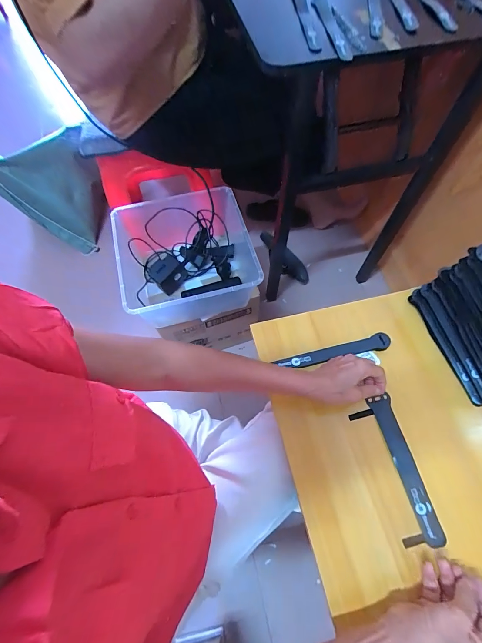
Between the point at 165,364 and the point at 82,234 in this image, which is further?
the point at 82,234

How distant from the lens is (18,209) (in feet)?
3.831

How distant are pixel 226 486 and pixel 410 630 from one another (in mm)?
252

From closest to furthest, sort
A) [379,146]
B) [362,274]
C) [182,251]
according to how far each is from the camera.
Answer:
1. [379,146]
2. [182,251]
3. [362,274]

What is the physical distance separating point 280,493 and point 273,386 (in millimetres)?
171

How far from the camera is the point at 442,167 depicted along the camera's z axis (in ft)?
2.533

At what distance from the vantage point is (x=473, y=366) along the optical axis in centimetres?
46.5

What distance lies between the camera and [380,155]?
2.332 ft

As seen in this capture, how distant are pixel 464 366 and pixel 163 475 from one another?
0.464m

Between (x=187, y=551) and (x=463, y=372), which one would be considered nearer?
(x=187, y=551)

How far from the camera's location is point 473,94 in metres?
0.596

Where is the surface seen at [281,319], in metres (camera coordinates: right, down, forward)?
(0.070, -0.003, 0.534)

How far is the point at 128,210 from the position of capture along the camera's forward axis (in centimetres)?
73.7

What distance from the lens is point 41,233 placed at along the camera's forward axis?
121.3cm

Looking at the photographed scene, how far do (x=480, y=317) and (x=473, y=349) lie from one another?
50 millimetres

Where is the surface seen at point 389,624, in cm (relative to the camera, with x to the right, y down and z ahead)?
(15.4, 31.5, 32.1)

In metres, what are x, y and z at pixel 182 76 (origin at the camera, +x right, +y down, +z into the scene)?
(-0.124, -0.521, 0.655)

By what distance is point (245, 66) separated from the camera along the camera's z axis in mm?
515

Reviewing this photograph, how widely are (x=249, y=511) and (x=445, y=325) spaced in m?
0.420

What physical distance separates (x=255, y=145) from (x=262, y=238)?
48.6 cm

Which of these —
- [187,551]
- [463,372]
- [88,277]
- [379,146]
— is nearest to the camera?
[187,551]

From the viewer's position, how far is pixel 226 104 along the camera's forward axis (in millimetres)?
634

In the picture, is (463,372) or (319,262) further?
(319,262)
